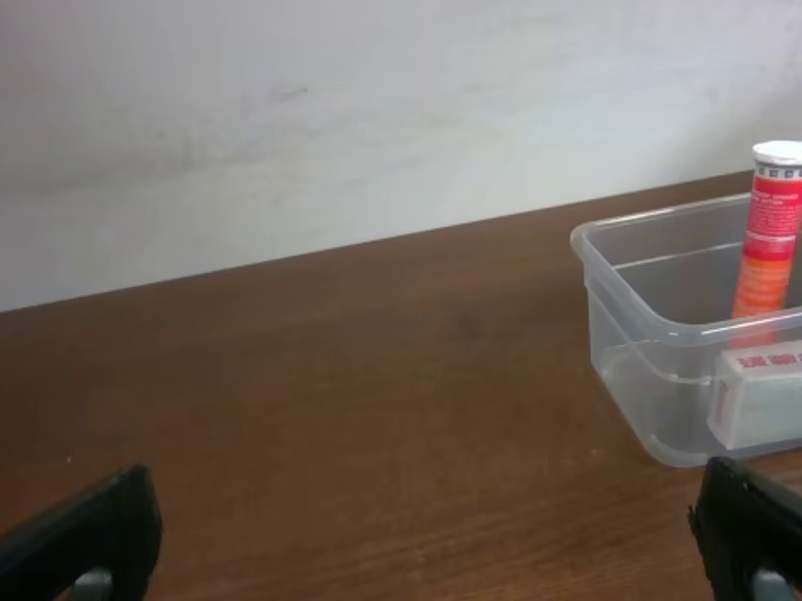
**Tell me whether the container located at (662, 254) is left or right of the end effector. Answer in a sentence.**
To line up with the container located at (662, 254), the gripper must shift right.

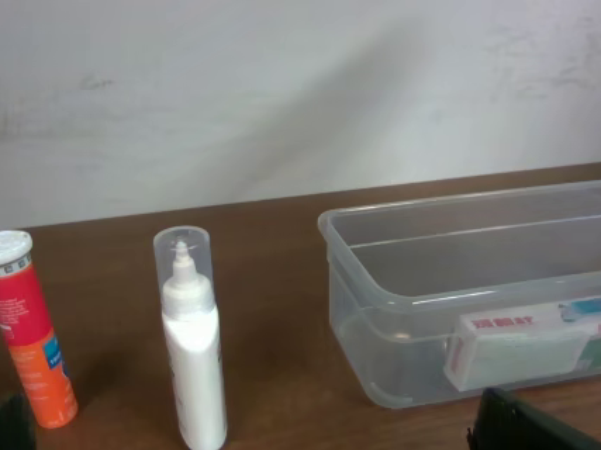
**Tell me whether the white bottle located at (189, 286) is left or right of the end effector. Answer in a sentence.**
To line up with the white bottle located at (189, 286), the gripper must shift left.

